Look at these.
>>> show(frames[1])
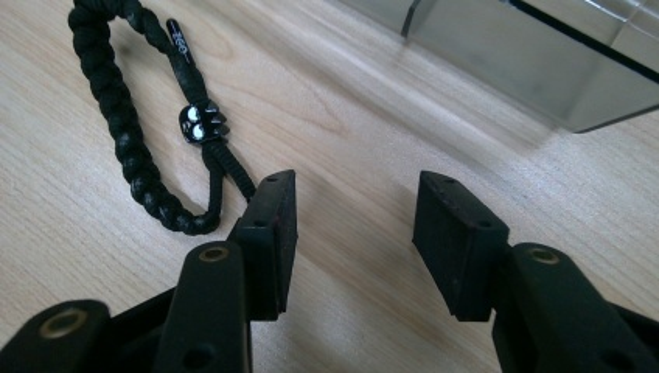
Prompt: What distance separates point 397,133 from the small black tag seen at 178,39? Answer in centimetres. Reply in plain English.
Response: Roughly 8.3 cm in a straight line.

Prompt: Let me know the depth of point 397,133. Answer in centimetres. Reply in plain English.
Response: Roughly 11.5 cm.

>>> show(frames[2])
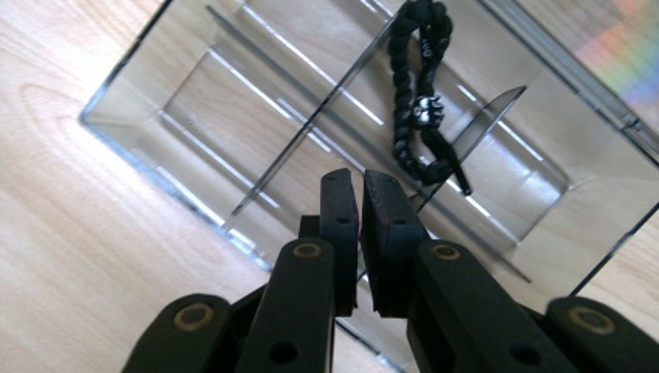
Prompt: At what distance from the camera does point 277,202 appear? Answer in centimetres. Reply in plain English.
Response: Close to 16.7 cm.

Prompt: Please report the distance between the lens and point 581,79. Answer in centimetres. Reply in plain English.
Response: Maybe 16.2 cm.

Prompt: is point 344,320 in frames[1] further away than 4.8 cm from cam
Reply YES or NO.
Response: YES.

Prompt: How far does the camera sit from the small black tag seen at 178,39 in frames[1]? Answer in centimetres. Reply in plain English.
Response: Around 11.8 cm.

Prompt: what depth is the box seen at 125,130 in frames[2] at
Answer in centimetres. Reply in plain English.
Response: Looks like 16.2 cm.

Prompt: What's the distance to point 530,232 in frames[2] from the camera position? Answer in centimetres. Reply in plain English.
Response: Approximately 17.0 cm.

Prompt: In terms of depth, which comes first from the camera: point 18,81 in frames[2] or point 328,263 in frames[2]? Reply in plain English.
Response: Point 328,263 in frames[2] is nearer.

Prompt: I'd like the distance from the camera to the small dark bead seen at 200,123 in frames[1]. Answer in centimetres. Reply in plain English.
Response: Somewhere near 11.0 cm.

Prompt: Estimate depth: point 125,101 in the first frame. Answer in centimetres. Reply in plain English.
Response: About 11.4 cm.

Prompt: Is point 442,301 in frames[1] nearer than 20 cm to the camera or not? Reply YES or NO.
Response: YES.

